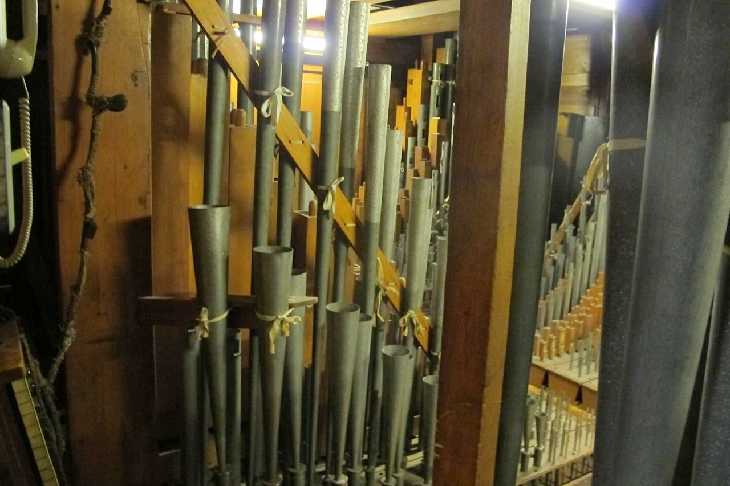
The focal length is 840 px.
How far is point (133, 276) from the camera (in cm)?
245.7
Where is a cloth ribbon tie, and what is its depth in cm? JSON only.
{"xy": [382, 290], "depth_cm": 266.7}
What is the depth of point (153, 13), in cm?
241.3
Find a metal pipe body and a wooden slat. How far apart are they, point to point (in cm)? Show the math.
Metal pipe body: at (216, 307), depth ≈ 236.9 cm
Wooden slat: at (191, 309), depth ≈ 241.2 cm
Gap in the image plane ≈ 7.9 cm
Depth gap = 241.2 - 236.9 = 4.3 cm
Total distance = sqrt(gap in the image plane^2 + depth gap^2) = sqrt(7.9^2 + 4.3^2) = 9.0 cm
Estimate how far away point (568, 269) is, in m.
3.79
